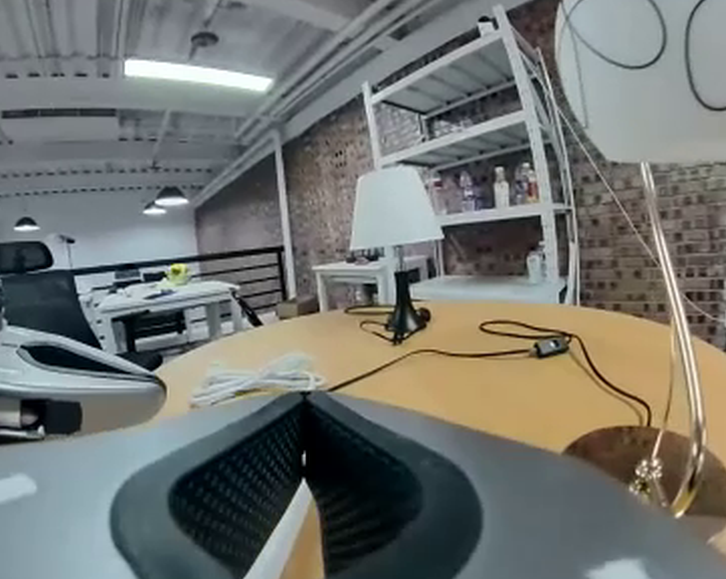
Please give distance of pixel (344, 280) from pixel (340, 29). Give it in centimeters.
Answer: 180.5
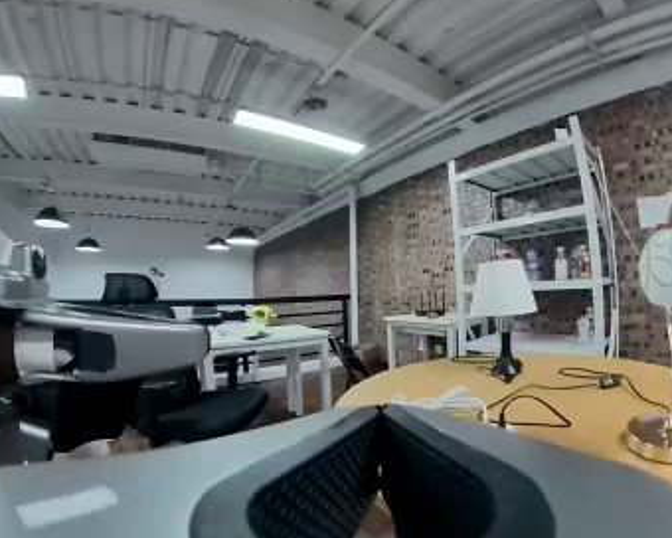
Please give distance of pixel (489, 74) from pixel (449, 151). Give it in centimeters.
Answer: 76.9
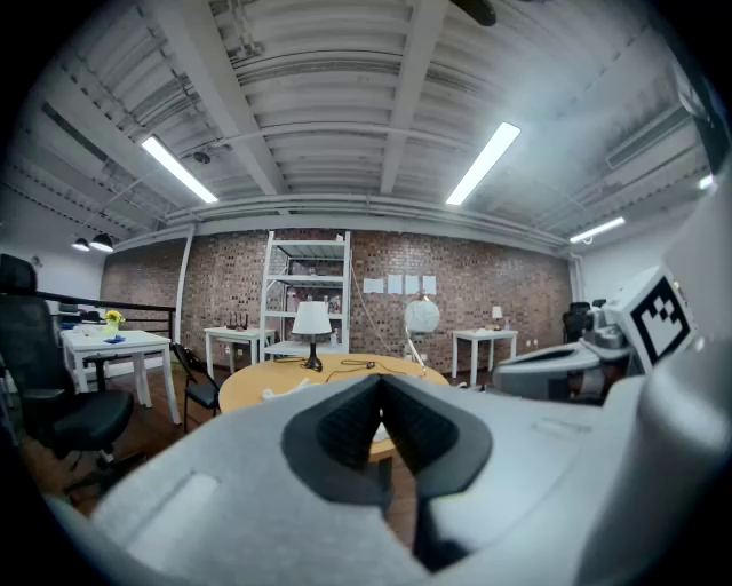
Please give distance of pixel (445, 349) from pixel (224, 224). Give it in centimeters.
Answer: 389.9
